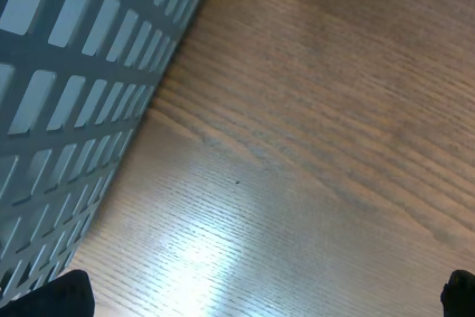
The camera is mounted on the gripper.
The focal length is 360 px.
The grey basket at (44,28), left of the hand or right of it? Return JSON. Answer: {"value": "left"}
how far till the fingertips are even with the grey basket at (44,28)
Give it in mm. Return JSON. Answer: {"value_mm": 60}
